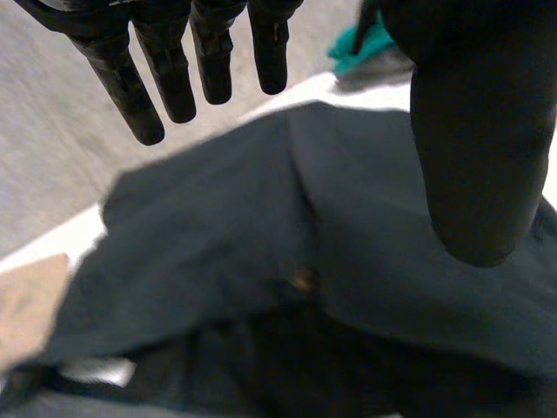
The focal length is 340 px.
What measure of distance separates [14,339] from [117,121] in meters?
0.49

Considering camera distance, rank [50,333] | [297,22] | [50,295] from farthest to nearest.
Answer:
[297,22]
[50,295]
[50,333]

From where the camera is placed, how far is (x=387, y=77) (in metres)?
0.59

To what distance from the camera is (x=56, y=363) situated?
10.43 inches

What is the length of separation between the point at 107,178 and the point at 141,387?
56.0 centimetres

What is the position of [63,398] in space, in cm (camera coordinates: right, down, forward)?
(-15.3, 13.2, 24.0)

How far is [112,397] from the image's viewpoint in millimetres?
228

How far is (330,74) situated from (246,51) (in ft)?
0.75

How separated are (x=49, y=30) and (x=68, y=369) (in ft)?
1.96

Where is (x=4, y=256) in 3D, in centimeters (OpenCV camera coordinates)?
(-49.0, 8.0, 60.4)

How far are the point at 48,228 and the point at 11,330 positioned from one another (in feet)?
1.32

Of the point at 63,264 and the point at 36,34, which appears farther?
the point at 36,34

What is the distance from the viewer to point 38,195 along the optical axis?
62.2cm

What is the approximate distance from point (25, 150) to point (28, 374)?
0.48m

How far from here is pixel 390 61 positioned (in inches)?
22.48

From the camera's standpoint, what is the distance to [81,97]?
63.7 cm

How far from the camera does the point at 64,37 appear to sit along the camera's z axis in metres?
0.60

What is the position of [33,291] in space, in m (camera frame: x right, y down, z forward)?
(-0.269, 0.087, 0.371)

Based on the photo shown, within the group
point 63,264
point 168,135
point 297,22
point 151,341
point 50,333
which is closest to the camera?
point 151,341

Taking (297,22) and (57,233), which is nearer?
(57,233)

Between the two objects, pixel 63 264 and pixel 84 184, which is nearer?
pixel 63 264

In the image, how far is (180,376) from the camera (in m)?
0.22

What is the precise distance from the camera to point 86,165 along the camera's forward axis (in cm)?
66.1
